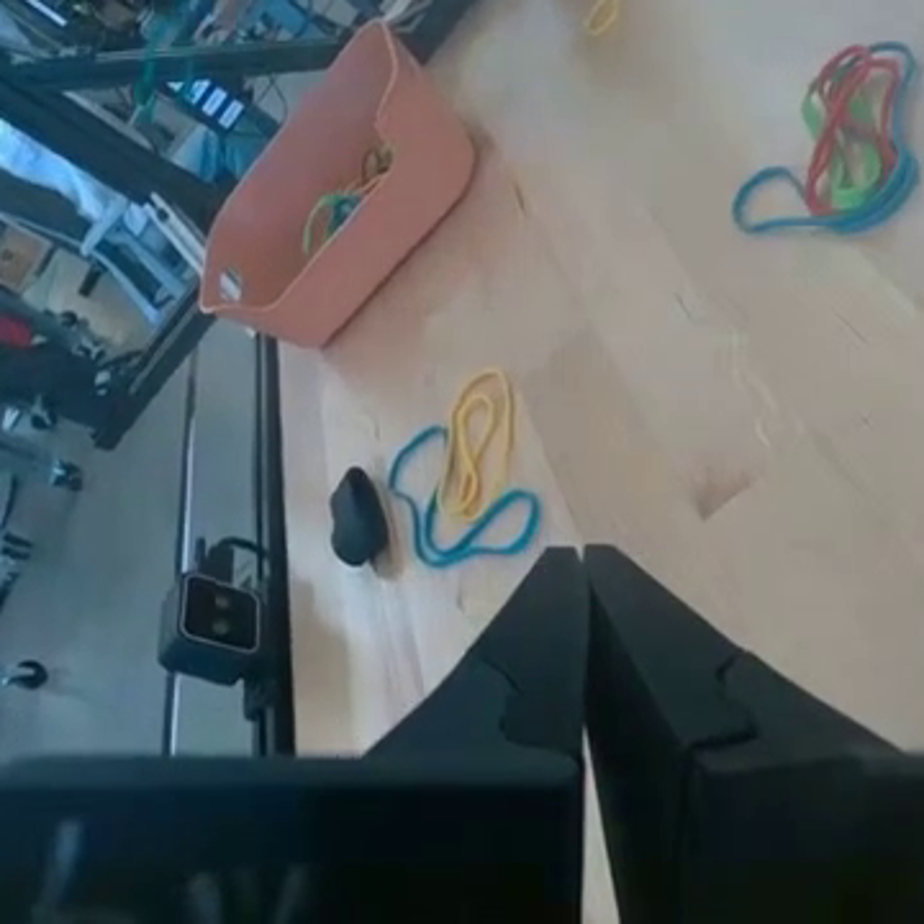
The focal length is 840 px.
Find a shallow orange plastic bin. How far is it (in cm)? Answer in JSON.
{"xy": [265, 209], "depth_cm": 62.2}
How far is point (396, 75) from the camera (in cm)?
46.4
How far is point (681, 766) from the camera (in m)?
0.063
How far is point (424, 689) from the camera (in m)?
0.351
